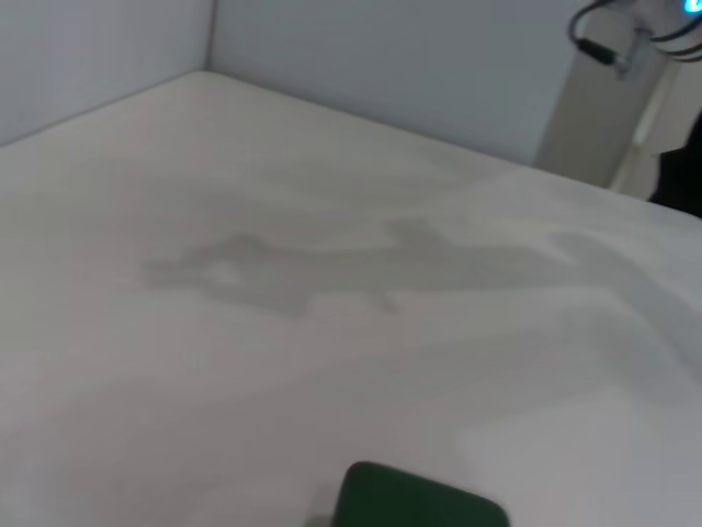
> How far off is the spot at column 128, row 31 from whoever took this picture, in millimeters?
Looking through the camera, the spot at column 128, row 31 is about 651 millimeters away.
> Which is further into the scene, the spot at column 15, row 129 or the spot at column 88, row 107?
Given the spot at column 15, row 129 and the spot at column 88, row 107, the farther one from the lens is the spot at column 88, row 107.
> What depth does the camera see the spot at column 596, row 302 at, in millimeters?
The spot at column 596, row 302 has a depth from the camera of 548 millimeters.
